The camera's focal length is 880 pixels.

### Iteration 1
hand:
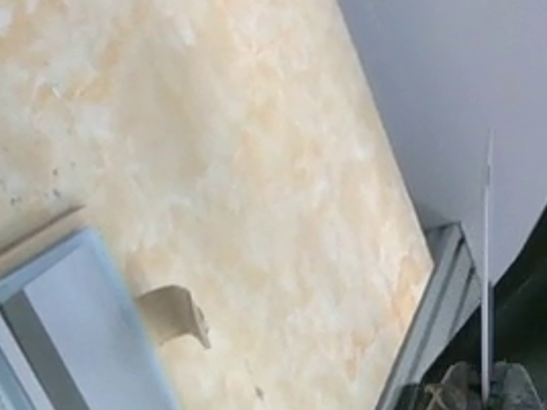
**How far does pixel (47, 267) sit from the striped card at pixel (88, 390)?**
43 mm

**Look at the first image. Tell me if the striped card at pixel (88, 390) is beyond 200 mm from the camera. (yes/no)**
yes

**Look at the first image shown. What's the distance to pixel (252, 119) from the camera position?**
485 mm


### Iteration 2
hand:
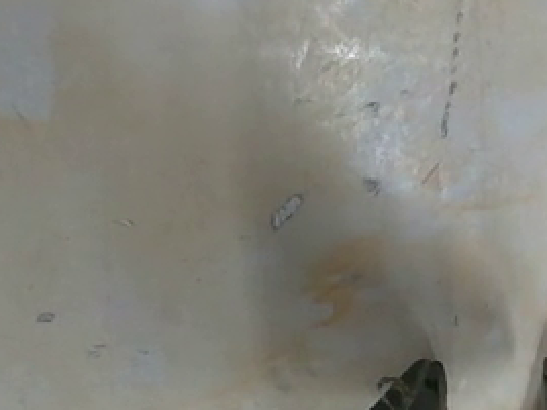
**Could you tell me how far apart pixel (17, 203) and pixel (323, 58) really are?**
43 mm


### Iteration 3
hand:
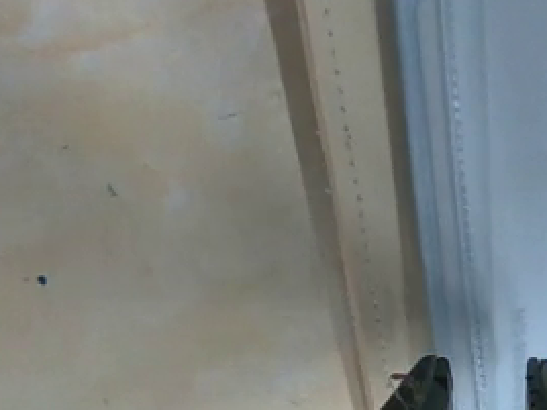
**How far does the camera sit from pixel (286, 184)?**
145 mm

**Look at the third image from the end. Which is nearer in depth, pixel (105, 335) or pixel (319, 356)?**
pixel (105, 335)

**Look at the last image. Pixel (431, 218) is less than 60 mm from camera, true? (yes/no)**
no


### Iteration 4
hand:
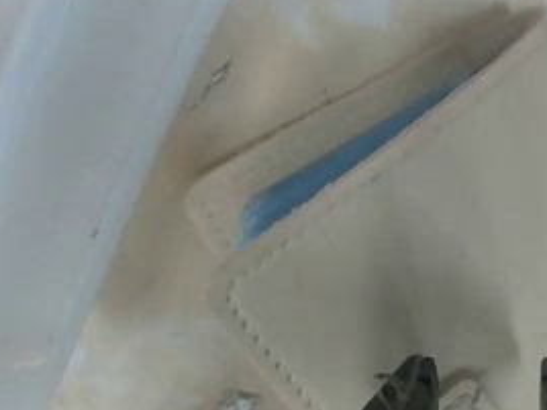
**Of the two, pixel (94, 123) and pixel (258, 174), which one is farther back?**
pixel (258, 174)

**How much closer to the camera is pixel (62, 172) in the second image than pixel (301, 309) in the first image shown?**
359 mm

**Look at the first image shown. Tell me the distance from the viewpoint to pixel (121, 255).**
364 mm

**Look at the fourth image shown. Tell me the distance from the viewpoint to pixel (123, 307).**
176 mm

